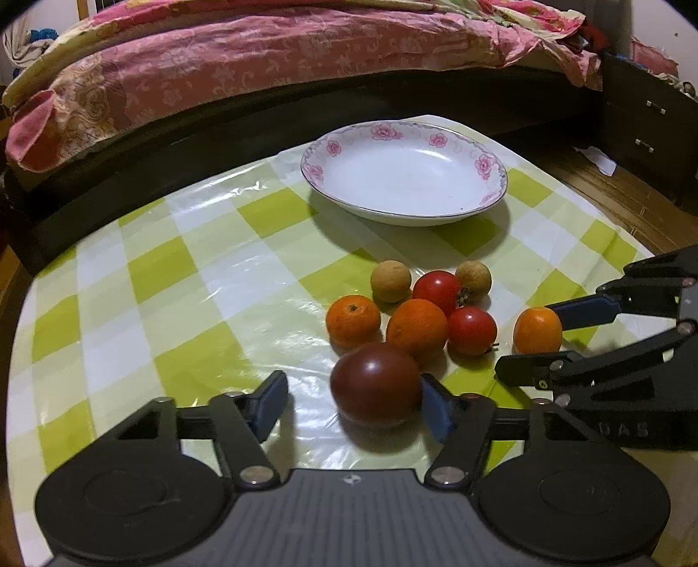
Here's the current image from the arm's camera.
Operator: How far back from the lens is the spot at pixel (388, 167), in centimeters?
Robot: Somewhere near 29.4 cm.
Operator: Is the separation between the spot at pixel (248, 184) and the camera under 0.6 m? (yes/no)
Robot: Yes.
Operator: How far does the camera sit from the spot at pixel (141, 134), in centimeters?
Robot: 25.0 cm or so.
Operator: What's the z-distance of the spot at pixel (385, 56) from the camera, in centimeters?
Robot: Approximately 34.8 cm.
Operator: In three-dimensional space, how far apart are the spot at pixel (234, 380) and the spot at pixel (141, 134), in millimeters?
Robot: Approximately 278 mm.
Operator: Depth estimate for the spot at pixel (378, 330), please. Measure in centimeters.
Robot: I'd say 17.6 cm.
